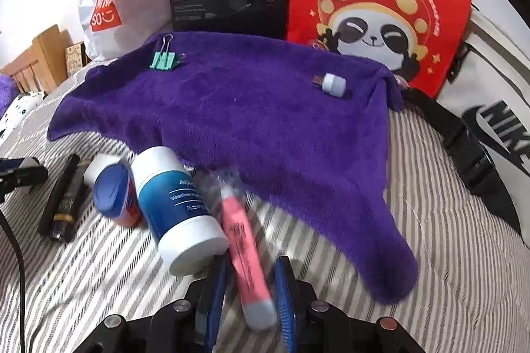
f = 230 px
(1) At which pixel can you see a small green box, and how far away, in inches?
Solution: Not visible.
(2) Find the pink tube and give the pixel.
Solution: 246,249
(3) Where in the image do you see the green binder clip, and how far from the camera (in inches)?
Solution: 164,60, 9.8 inches
